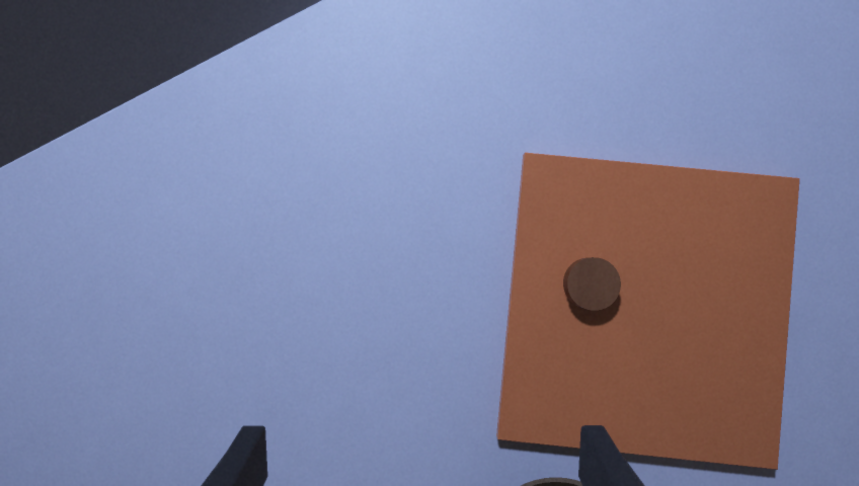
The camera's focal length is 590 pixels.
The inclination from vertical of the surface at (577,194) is 90 deg.
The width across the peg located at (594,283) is 3 centimetres.
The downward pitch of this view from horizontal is 87 deg.
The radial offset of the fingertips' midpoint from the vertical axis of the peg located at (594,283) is 10 centimetres.
